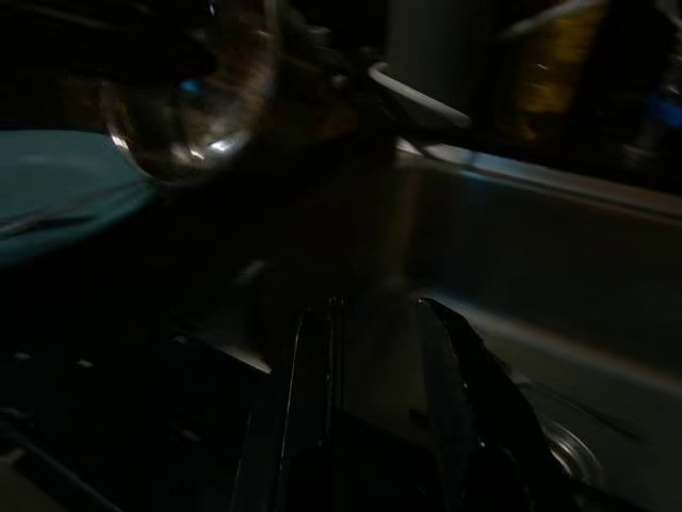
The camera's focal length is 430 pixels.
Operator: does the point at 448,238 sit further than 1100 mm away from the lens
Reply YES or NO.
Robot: NO.
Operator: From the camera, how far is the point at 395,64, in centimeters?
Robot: 48.0 cm.
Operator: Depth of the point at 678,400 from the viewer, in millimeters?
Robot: 450 mm.
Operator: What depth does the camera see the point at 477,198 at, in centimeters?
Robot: 48.2 cm.
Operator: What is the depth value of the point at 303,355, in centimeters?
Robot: 8.2 cm.
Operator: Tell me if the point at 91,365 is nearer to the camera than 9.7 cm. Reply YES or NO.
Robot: NO.
